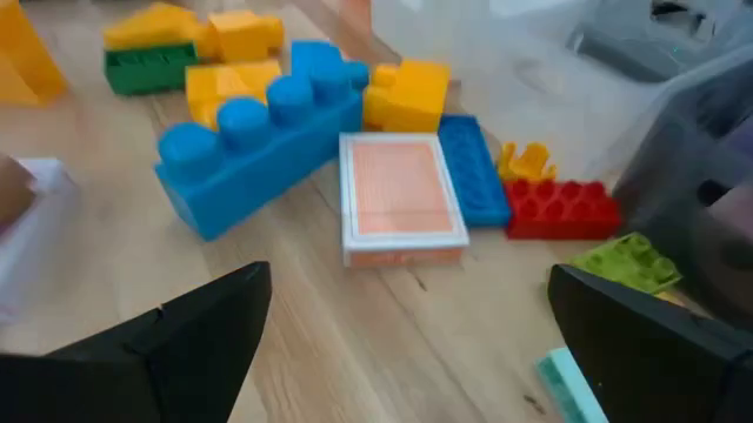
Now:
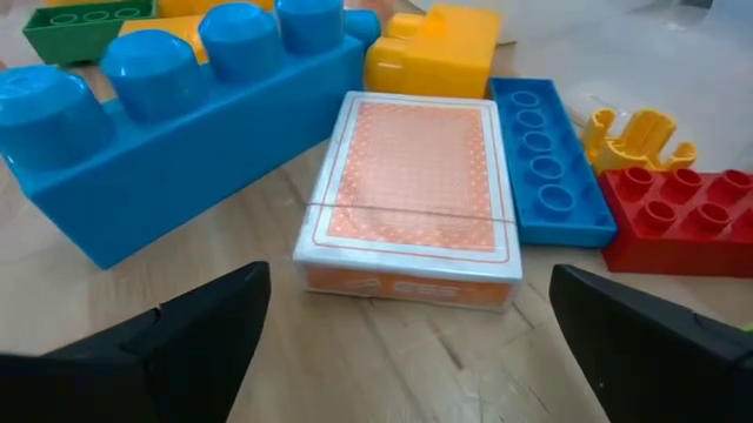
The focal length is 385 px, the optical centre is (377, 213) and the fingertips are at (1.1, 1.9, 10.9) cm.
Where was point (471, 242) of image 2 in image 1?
[437, 226]
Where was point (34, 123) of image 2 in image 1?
[193, 160]
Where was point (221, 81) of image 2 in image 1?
[280, 126]
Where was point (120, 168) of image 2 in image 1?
[228, 182]
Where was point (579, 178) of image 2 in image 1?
[490, 185]
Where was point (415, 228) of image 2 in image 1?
[406, 221]
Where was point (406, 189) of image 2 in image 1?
[395, 198]
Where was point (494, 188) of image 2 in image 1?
[445, 193]
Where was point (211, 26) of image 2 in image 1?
[276, 94]
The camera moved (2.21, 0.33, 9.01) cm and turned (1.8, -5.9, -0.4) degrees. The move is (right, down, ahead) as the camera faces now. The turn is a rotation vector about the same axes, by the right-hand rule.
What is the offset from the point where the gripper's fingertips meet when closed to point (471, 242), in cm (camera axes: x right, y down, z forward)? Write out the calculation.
Match in image 1: (437, 226)
Lens distortion: small
With the camera's turn undone = (437, 226) rotated by (-1.8, 5.9, 0.4) degrees = (478, 239)
Shift in x = 478 − 471 = 7 px, too small to triangulate
Estimated depth ≈ 11.4 cm
Right of the camera = (x − centre x) × depth / focal length = (471 − 377) × 11.4 / 385 = 2.8 cm
Down from the camera = (y − centre y) × depth / focal length = (242 − 213) × 11.4 / 385 = 0.9 cm
From the fingertips = (right, down, depth) − fingertips = (2.8, 0.9, 11.4) − (1.1, 1.9, 10.9) = (1.7, -1.0, 0.5) cm
Between the fingers? maybe
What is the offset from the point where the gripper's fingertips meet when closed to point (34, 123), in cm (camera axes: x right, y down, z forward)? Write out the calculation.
Match in image 1: (193, 160)
Lens distortion: small
With the camera's turn undone = (193, 160) rotated by (-1.8, 5.9, 0.4) degrees = (240, 173)
Shift in x = 240 − 34 = 206 px
Pixels from centre = 240 − 377 = -137 px
Depth = (focal length × move right − pixels from centre × move ahead) / shift = (385 × 2.21 − (-137) × 9.01) / 206 = (850.85 − (-1234.37)) / 206 = 2085.22 / 206 = 10.1 cm
Right of the camera = (x − centre x) × depth / focal length = (34 − 377) × 10.1 / 385 = -9.0 cm
Down from the camera = (y − centre y) × depth / focal length = (123 − 213) × 10.1 / 385 = -2.4 cm
From the fingertips = (right, down, depth) − fingertips = (-9.0, -2.4, 10.1) − (1.1, 1.9, 10.9) = (-10.1, -4.3, -0.8) cm
Between the fingers? no
